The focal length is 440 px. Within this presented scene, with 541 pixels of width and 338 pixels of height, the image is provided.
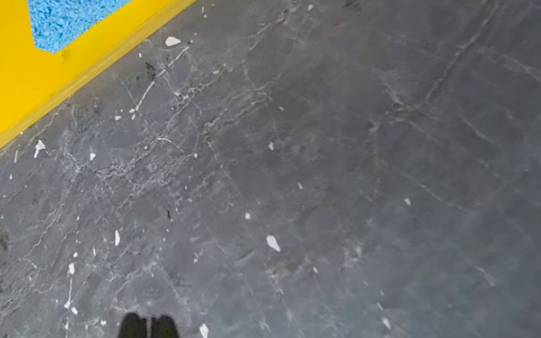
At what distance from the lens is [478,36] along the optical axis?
0.180m

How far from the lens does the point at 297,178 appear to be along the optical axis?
0.659 ft

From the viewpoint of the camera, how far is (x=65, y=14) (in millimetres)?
217

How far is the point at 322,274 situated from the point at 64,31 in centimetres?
17.3

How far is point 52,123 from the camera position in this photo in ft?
0.832

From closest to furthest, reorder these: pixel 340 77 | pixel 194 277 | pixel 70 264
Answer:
pixel 340 77
pixel 194 277
pixel 70 264

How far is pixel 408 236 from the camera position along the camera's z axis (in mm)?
187

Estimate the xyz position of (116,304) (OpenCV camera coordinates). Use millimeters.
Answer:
(-81, 66, 231)

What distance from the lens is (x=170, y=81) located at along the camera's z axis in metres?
0.224

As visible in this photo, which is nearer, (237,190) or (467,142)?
(467,142)

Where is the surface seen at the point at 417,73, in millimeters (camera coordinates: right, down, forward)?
(53, -36, 186)

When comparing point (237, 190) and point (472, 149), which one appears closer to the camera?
point (472, 149)

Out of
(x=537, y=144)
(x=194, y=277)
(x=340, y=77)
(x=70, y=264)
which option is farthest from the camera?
(x=70, y=264)

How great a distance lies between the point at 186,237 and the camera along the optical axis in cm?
21.8

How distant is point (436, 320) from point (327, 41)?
4.08 inches

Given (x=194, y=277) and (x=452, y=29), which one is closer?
(x=452, y=29)

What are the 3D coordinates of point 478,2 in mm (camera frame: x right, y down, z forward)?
(73, -58, 179)

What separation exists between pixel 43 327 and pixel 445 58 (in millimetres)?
241

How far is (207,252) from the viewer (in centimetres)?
21.5

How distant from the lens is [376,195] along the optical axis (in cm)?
19.0

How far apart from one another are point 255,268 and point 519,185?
0.099 metres

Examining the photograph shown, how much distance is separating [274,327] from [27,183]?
0.552 feet

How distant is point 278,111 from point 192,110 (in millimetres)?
45
